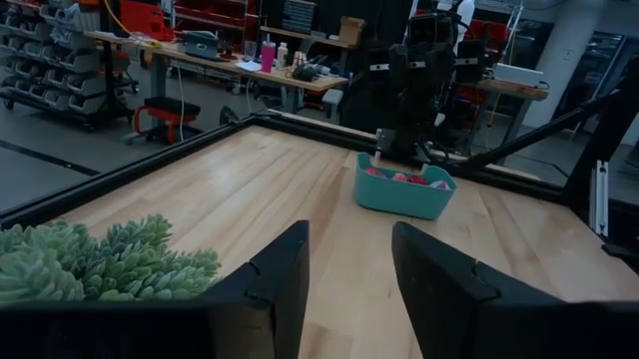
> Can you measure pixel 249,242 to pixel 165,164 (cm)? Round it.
approx 24 cm
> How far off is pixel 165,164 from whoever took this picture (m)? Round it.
It's about 0.51 m away.
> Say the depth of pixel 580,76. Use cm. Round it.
The camera is 426 cm from pixel 580,76.
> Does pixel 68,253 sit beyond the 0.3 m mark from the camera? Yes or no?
No
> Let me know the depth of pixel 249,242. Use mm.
Close to 373 mm.
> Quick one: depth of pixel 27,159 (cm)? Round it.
I'd say 211 cm.
